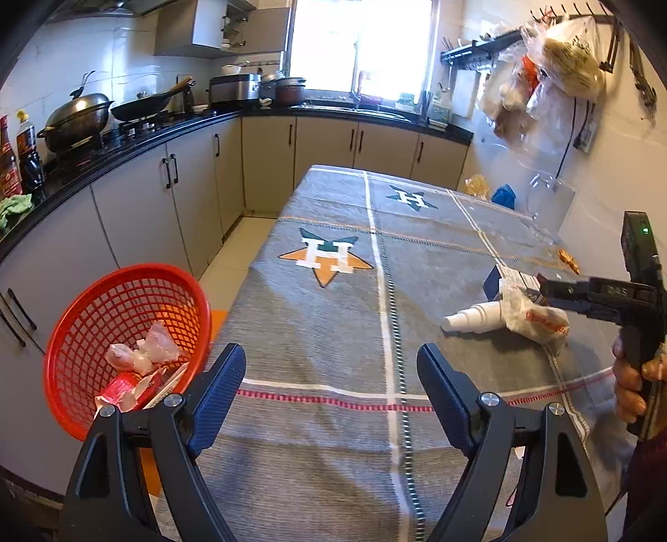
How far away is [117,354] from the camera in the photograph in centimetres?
21.1

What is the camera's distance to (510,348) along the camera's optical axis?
8.48 inches

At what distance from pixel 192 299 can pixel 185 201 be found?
98.1cm

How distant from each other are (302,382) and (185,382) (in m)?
0.084

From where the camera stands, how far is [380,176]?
21.61 inches

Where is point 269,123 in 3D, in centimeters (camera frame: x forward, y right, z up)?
(132.3, -38.0, 93.5)

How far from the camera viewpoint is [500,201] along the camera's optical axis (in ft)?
2.814

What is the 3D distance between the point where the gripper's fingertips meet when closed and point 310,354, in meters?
0.068

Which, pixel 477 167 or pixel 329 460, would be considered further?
pixel 477 167

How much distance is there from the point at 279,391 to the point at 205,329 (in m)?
0.079

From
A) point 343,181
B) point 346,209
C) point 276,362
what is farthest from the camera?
point 343,181

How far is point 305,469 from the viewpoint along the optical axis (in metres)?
0.125

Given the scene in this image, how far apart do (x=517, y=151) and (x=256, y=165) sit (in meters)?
1.496

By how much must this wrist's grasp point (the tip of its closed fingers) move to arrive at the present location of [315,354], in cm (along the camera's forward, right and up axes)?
(6.2, -1.2, -2.5)

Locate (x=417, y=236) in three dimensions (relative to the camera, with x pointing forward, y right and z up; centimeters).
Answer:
(36.0, 12.5, 6.1)

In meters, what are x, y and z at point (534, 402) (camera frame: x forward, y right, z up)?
(0.165, 0.193, -0.119)

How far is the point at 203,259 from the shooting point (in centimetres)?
124.7

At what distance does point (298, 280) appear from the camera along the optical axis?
0.835 feet

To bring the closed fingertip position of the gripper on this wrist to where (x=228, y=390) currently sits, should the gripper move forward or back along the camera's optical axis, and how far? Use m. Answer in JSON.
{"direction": "back", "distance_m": 0.040}

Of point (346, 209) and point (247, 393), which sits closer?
point (247, 393)

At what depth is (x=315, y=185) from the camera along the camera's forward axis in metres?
0.453

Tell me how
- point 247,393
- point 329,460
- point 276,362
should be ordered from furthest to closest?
point 276,362
point 247,393
point 329,460

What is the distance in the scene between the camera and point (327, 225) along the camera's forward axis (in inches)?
13.69

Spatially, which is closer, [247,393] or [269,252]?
[247,393]

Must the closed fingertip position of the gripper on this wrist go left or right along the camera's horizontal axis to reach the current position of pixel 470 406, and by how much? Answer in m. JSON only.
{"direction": "right", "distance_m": 0.045}

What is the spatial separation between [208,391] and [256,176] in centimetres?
170.0

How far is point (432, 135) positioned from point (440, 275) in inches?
54.67
